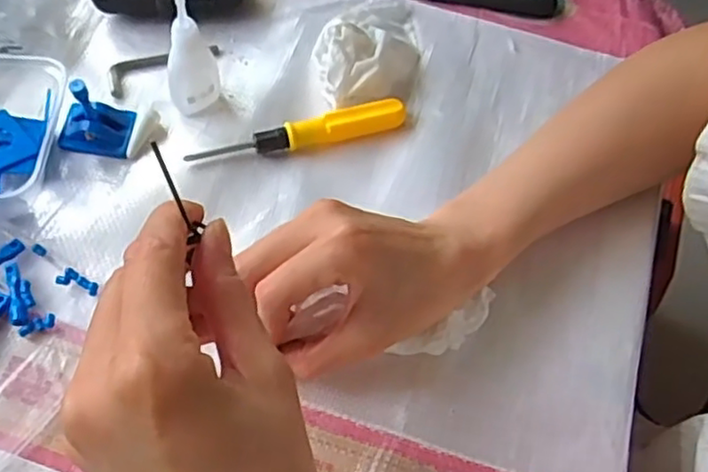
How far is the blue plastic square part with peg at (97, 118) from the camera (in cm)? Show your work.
Edges: (67, 114), (133, 127)
Actual size parallel to the image plane ≈ 4.2 cm
Size in pixels = sqrt((133 - 67)^2 + (127 - 114)^2) = 67 px
Focal length ≈ 670 px
Depth = focal length * actual size / size in pixels = 670 * 4.2 / 67 = 42.0 cm
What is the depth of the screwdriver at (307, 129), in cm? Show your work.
Edges: (187, 162), (406, 108)
Actual size parallel to the image plane ≈ 14.4 cm
Size in pixels = sqrt((406 - 187)^2 + (162 - 108)^2) = 226 px
Depth = focal length * actual size / size in pixels = 670 * 14.4 / 226 = 42.7 cm
